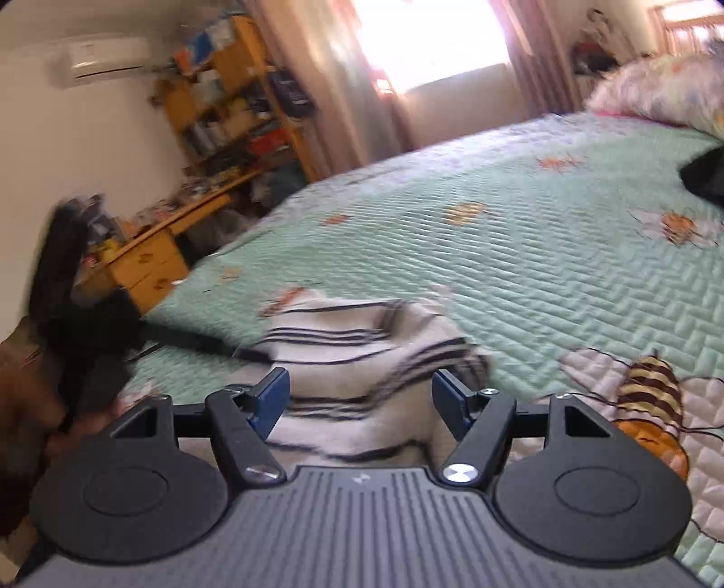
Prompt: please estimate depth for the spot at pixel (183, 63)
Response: 1.89 m

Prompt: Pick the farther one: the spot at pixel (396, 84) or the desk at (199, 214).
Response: The spot at pixel (396, 84)

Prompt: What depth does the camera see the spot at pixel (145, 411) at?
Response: 0.07 m

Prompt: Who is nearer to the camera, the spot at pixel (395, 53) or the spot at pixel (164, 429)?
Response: The spot at pixel (164, 429)

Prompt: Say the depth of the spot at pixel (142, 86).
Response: 1.91 m

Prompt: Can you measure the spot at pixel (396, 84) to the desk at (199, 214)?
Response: 1.62 m

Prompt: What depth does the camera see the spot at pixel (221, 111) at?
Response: 2.15 m

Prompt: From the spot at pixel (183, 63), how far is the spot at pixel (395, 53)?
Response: 1.64 m

